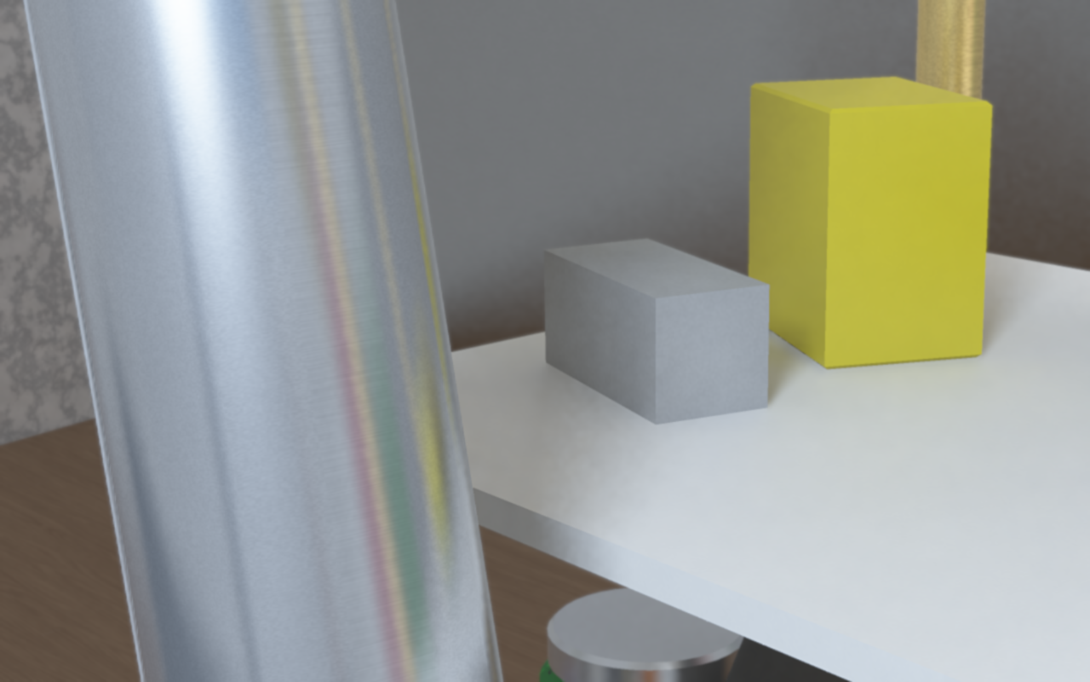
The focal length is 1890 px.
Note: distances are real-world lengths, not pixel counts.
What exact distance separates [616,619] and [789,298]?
26.5 cm

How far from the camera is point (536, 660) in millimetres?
2978

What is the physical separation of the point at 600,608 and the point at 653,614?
0.02 meters

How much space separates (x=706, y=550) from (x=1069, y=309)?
0.640 feet

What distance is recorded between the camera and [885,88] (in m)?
0.44

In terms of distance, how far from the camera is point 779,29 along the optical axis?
3.74m

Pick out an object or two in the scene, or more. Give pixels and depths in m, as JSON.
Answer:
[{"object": "block", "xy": [870, 218], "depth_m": 0.417}]

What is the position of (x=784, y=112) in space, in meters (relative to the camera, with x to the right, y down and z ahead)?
(0.055, -0.053, 0.436)

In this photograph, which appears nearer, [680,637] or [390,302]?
[390,302]

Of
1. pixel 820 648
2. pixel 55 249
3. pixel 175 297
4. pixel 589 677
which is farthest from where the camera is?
pixel 55 249

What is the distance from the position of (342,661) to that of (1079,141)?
3325 mm

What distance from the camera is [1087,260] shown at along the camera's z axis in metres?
3.43

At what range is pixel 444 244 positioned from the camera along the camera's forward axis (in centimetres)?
445.0

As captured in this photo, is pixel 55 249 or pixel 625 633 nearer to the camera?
pixel 625 633

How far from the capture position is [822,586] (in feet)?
0.98

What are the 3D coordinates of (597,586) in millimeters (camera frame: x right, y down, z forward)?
(91, 425, 3270)

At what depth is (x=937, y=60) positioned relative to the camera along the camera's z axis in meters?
0.53

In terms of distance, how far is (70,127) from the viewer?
24.2 centimetres
